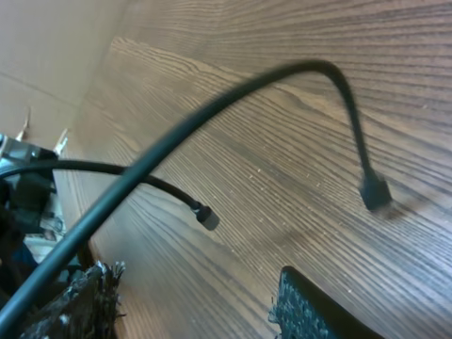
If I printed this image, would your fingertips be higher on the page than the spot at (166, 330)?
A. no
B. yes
B. yes
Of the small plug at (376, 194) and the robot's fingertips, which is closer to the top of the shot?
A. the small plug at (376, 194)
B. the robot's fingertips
A. the small plug at (376, 194)
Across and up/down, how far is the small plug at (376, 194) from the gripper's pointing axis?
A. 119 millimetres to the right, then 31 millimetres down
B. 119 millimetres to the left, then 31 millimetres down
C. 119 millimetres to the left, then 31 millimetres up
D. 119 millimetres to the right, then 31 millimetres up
A. 119 millimetres to the right, then 31 millimetres down
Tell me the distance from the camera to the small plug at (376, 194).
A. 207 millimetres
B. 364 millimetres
A. 207 millimetres
